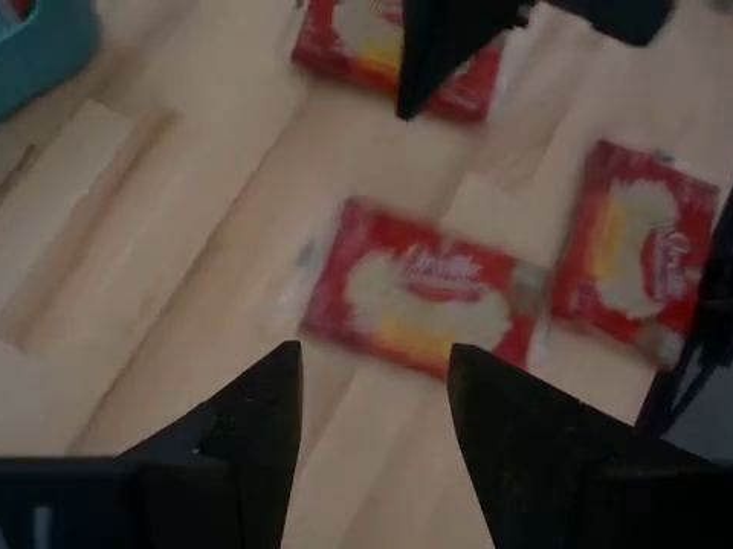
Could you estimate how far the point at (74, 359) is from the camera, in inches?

About 12.5 inches.

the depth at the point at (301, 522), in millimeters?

About 325 millimeters.

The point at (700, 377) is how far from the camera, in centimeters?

About 39.8 centimeters.

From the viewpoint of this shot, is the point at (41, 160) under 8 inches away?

No.

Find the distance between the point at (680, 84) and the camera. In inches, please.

About 18.1 inches.

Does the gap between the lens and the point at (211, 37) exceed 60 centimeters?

No.

